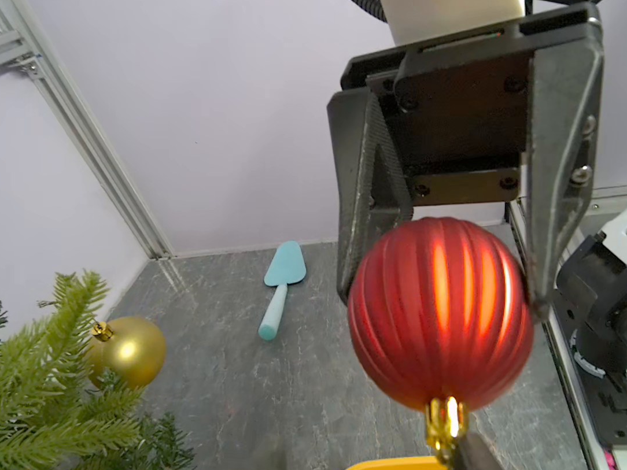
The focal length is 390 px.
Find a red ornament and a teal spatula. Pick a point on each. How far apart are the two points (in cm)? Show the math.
Red ornament: at (440, 317), depth ≈ 9.4 cm
Teal spatula: at (286, 271), depth ≈ 66.7 cm
Offset in the image plane ≈ 15.4 cm
Depth offset = 66.7 - 9.4 = 57.3 cm
Distance = √(offset in the image plane² + depth offset²) = √(15.4² + 57.3²) = 59.3 cm
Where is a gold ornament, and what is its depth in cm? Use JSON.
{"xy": [128, 348], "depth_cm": 30.3}
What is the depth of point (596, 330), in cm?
37.1
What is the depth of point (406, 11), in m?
0.138
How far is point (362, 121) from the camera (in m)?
0.141
